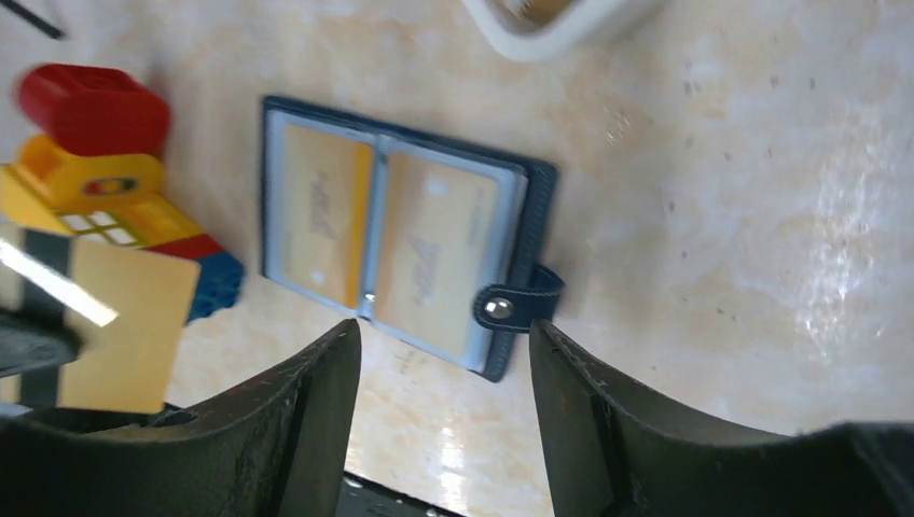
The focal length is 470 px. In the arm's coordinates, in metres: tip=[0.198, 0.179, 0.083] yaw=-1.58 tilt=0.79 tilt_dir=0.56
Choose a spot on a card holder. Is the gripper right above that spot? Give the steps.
Card holder: pixel (404, 210)
Going straight down, the gripper lands at: (489, 297)
Gap right in the picture ≈ -0.050 m
Gap up in the picture ≈ 0.029 m
Picture right, in the arm's axes = (cos(yaw), sin(yaw)) = (cos(-1.58), sin(-1.58)) = (-0.009, -1.000)
Picture up, in the arm's axes = (-sin(yaw), cos(yaw)) = (1.000, -0.009)
Move = gap right × picture right + gap up × picture up = -0.050 × (-0.009, -1.000) + 0.029 × (1.000, -0.009) = (0.029, 0.050) m
Target = tip + move = (0.198, 0.179) + (0.029, 0.050) = (0.227, 0.229) m
Distance to move = √(0.029² + 0.050²) = 0.058 m
Lined up (within 0.02 m)? 0.058 ≥ 0.02, so no
